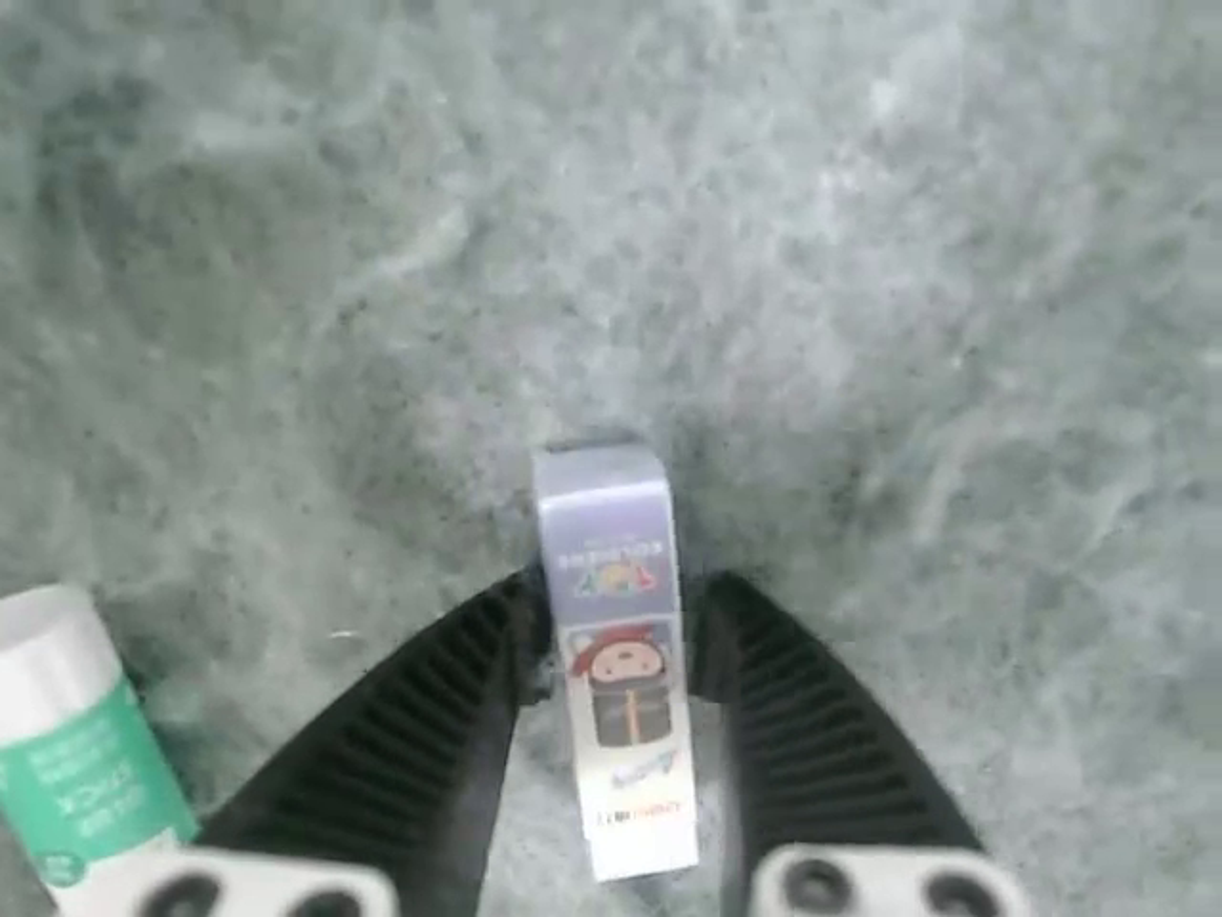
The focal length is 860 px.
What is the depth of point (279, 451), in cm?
11.4
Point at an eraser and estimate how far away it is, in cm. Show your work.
Location: (608, 554)
Endpoints: (561, 666), (682, 652)
Size in pixels = √((682 − 561)² + (666 − 652)²) = 122 px
Real size ≈ 1.7 cm
Distance = focal length × real size ÷ size in pixels = 860 × 1.7 ÷ 122 = 12.0 cm
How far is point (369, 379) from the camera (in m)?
0.11
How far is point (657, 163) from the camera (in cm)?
10.4
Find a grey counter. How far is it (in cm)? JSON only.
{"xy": [917, 230], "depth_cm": 10.7}
